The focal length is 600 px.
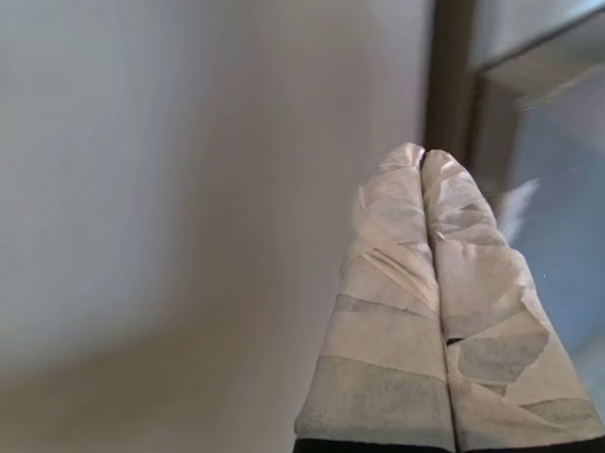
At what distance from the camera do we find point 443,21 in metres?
0.486

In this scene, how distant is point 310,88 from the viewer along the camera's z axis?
42.9 centimetres

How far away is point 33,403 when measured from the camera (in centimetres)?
45.0

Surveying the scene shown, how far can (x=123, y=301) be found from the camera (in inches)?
17.46

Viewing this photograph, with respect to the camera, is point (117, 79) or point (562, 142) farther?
point (562, 142)

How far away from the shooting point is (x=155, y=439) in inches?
22.69

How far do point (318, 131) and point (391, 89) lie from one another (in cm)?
7.4

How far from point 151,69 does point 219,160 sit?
0.288ft

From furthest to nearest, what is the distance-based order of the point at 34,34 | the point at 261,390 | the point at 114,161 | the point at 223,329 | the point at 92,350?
1. the point at 261,390
2. the point at 223,329
3. the point at 92,350
4. the point at 114,161
5. the point at 34,34

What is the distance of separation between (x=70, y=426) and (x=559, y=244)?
0.548 meters

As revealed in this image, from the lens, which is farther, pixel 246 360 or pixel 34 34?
pixel 246 360

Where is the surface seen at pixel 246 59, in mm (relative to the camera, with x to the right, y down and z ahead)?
(-35, -105, 380)

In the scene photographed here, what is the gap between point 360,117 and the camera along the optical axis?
48.0cm

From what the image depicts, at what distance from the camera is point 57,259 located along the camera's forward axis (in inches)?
15.30

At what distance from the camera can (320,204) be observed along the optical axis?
0.516m

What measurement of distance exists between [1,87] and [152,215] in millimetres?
131

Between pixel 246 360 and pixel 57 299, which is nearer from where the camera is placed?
pixel 57 299

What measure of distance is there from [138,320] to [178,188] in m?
0.116

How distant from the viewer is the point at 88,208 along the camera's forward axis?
0.378 meters

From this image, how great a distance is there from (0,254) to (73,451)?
0.224m

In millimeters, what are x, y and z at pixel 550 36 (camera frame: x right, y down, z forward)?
(230, -178, 535)

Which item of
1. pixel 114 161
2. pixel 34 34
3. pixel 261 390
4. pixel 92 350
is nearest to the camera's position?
pixel 34 34

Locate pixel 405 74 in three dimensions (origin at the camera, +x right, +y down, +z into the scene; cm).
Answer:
(8.4, -12.5, 48.3)
